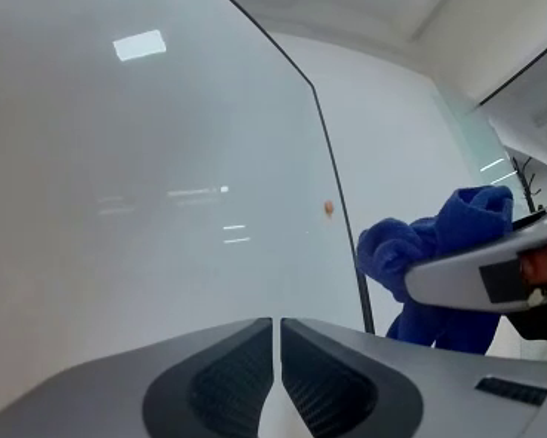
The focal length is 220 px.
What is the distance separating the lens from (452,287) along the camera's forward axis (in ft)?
0.300

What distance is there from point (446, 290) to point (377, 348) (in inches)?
2.28

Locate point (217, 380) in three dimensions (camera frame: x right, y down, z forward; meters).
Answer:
(-0.020, 0.056, 0.067)

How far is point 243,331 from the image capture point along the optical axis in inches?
3.58

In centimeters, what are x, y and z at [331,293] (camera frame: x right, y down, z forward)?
(11.0, 14.3, 40.9)

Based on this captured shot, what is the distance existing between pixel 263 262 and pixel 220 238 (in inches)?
2.81

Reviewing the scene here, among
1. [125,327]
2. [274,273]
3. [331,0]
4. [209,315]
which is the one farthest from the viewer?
[331,0]

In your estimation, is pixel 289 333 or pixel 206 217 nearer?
pixel 289 333

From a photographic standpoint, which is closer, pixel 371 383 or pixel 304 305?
pixel 371 383

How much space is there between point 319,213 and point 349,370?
1.381 feet

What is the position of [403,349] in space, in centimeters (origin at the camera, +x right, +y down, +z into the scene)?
(4.5, 4.7, 6.5)

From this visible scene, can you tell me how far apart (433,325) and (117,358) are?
15.4cm

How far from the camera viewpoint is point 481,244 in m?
0.087

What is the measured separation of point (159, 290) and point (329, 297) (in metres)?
0.318

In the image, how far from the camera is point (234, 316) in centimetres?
22.3

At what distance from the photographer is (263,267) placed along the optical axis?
27.8cm

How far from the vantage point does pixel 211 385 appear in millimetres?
64

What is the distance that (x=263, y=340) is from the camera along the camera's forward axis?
0.097 metres

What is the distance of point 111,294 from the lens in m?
0.140

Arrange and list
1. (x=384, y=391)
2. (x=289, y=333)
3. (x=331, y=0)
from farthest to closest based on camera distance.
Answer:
(x=331, y=0) > (x=289, y=333) > (x=384, y=391)

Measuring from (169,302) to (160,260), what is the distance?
3.6 centimetres

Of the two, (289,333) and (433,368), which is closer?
(433,368)

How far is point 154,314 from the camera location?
162 mm
